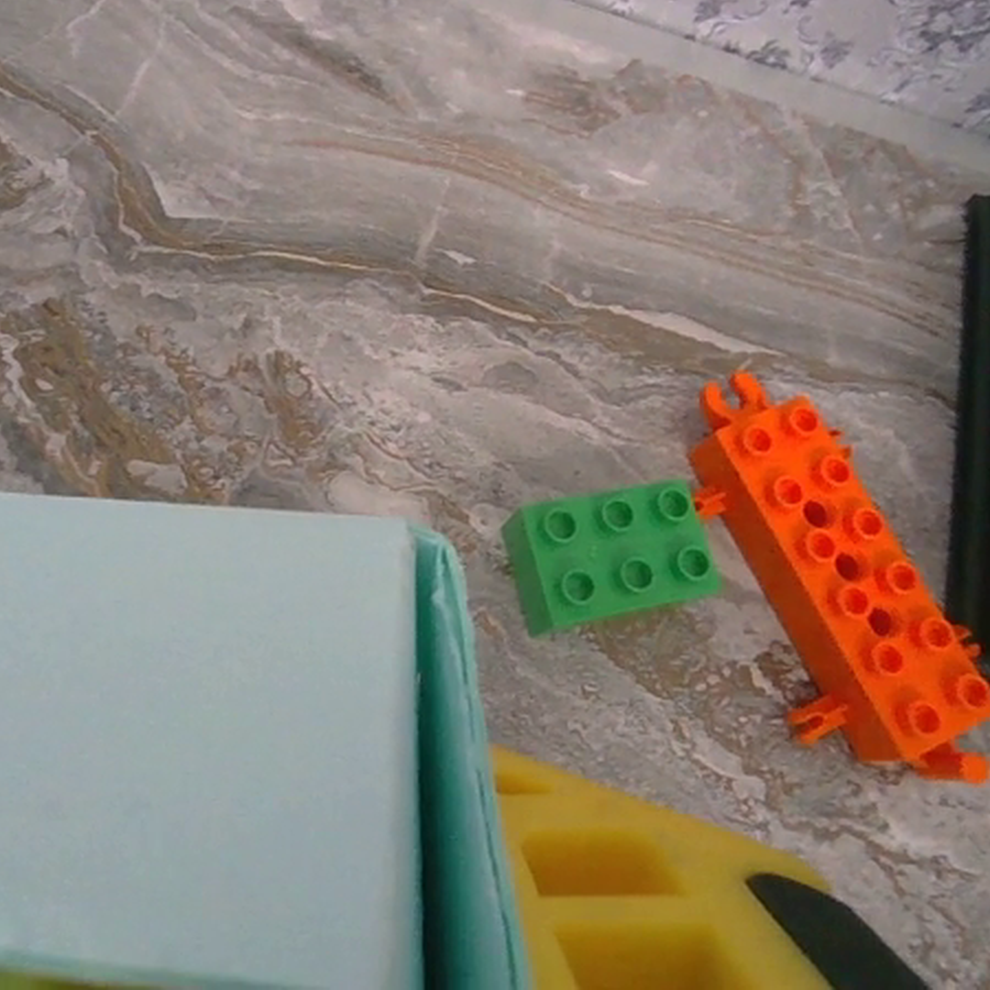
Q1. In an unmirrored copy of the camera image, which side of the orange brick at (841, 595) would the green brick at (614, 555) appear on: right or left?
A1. left

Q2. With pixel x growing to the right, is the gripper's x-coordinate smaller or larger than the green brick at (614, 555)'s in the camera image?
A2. smaller

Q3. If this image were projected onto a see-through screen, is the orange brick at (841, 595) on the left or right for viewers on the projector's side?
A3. right

